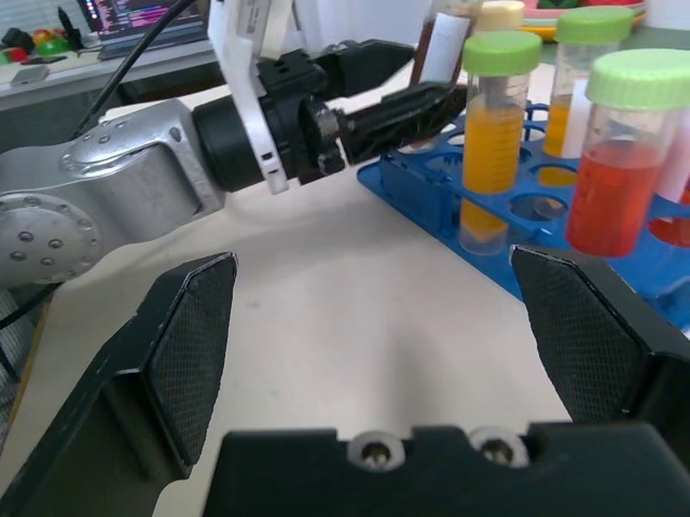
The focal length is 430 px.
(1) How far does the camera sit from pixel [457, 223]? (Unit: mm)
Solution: About 260 millimeters.
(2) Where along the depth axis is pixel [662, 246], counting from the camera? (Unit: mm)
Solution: The depth is 176 millimeters.
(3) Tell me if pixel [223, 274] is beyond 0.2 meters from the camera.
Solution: no
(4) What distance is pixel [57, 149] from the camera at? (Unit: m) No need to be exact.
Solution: 0.21 meters or so.
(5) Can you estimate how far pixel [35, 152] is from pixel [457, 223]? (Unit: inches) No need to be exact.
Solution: Looks like 9 inches.
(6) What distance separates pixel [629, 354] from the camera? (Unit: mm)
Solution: Its depth is about 63 millimeters.
